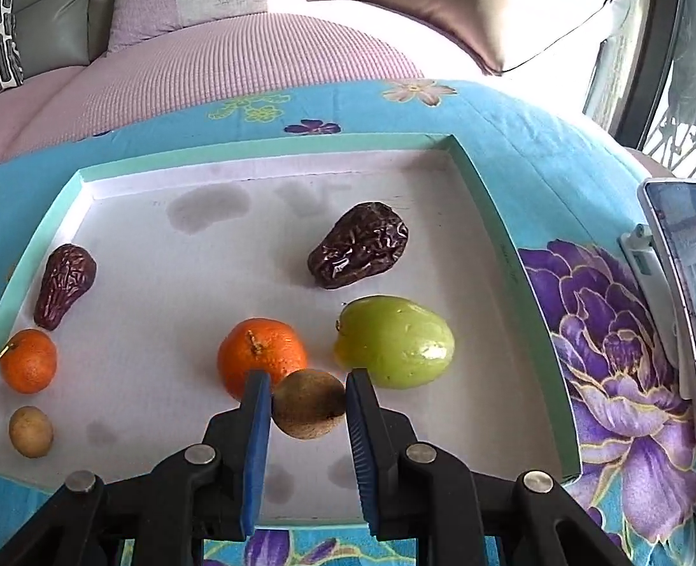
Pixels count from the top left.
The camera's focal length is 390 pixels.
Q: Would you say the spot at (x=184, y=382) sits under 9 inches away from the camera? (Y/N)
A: Y
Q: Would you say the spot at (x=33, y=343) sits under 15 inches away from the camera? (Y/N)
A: Y
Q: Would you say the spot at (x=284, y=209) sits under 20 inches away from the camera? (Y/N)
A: Y
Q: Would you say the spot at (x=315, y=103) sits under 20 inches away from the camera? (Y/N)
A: Y
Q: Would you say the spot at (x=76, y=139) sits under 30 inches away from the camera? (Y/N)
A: Y
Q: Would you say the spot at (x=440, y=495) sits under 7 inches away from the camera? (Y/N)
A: Y
